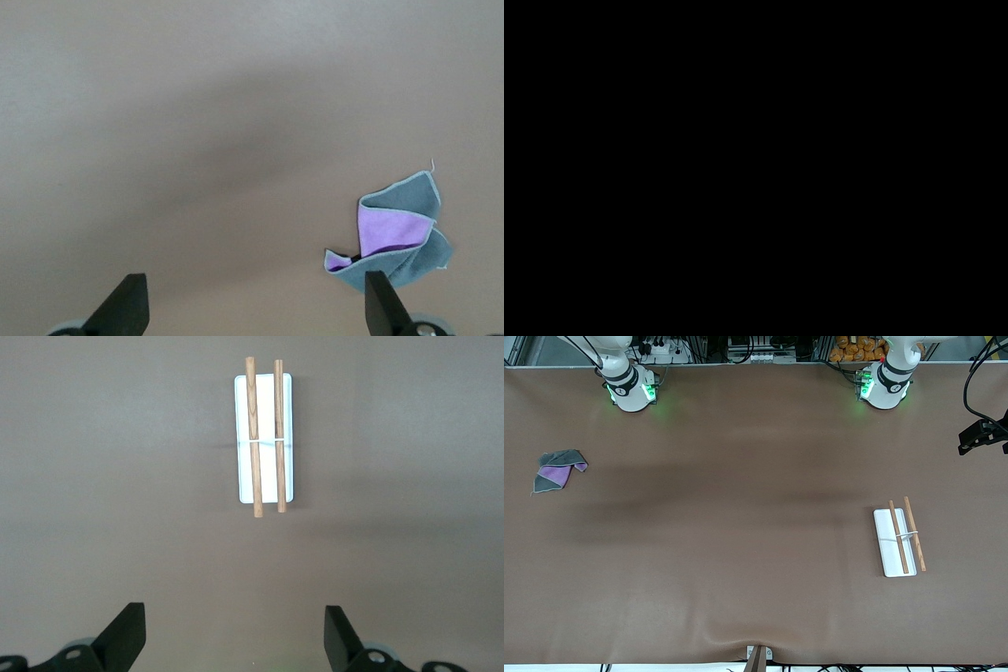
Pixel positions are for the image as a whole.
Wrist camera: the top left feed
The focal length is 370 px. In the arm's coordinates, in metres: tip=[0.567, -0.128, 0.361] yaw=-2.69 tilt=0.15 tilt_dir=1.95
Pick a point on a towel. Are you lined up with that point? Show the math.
Towel: at (393, 230)
Spot straight below the gripper: (274, 116)
Gap right in the image ≈ 0.181 m
Gap up in the image ≈ -0.180 m
Image right, in the arm's axes = (cos(yaw), sin(yaw)) = (cos(-2.69), sin(-2.69)) = (-0.900, -0.436)
Image up, in the arm's axes = (-sin(yaw), cos(yaw)) = (0.436, -0.900)
Move = gap right * image right + gap up * image up = 0.181 * (-0.900, -0.436) + (-0.180) * (0.436, -0.900) = (-0.241, 0.083) m
New position = tip + move = (0.567, -0.128) + (-0.241, 0.083) = (0.326, -0.045) m
Distance to move = sqrt((-0.241)^2 + 0.083^2) = 0.255 m
Lined up (within 0.02 m)? 0.255 >= 0.02, so no
